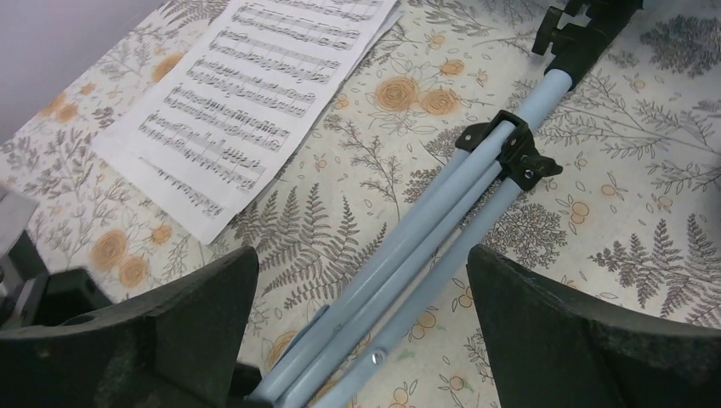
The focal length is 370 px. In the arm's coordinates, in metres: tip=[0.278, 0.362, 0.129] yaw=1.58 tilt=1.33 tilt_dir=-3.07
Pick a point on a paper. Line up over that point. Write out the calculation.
Paper: pixel (203, 212)
Spot straight below the gripper: (394, 294)
Gap right in the image ≈ -0.175 m
Gap up in the image ≈ 0.089 m
Image right, in the arm's axes = (cos(yaw), sin(yaw)) = (cos(1.58), sin(1.58)) = (-0.009, 1.000)
Image up, in the arm's axes = (-sin(yaw), cos(yaw)) = (-1.000, -0.009)
Move = gap right · image right + gap up · image up = -0.175 · (-0.009, 1.000) + 0.089 · (-1.000, -0.009) = (-0.087, -0.176) m
Target = tip + move = (0.278, 0.362) + (-0.087, -0.176) = (0.191, 0.186) m
Distance to move = √((-0.087)² + (-0.176)²) = 0.196 m
Lined up already (within 0.02 m)? 0.196 ≥ 0.02, so no
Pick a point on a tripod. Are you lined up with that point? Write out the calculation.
Tripod: pixel (496, 153)
Spot straight below the gripper: (394, 294)
Gap right in the image ≈ 0.069 m
Gap up in the image ≈ 0.079 m
Image right, in the arm's axes = (cos(yaw), sin(yaw)) = (cos(1.58), sin(1.58)) = (-0.009, 1.000)
Image up, in the arm's axes = (-sin(yaw), cos(yaw)) = (-1.000, -0.009)
Move = gap right · image right + gap up · image up = 0.069 · (-0.009, 1.000) + 0.079 · (-1.000, -0.009) = (-0.080, 0.068) m
Target = tip + move = (0.278, 0.362) + (-0.080, 0.068) = (0.198, 0.430) m
Distance to move = √((-0.080)² + 0.068²) = 0.105 m
Lined up (within 0.02 m)? 0.105 ≥ 0.02, so no
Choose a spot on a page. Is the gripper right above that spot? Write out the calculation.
Page: pixel (218, 123)
Spot straight below the gripper: (394, 294)
Gap right in the image ≈ -0.179 m
Gap up in the image ≈ 0.189 m
Image right, in the arm's axes = (cos(yaw), sin(yaw)) = (cos(1.58), sin(1.58)) = (-0.009, 1.000)
Image up, in the arm's axes = (-sin(yaw), cos(yaw)) = (-1.000, -0.009)
Move = gap right · image right + gap up · image up = -0.179 · (-0.009, 1.000) + 0.189 · (-1.000, -0.009) = (-0.187, -0.181) m
Target = tip + move = (0.278, 0.362) + (-0.187, -0.181) = (0.091, 0.181) m
Distance to move = √((-0.187)² + (-0.181)²) = 0.260 m
Lined up (within 0.02 m)? 0.260 ≥ 0.02, so no
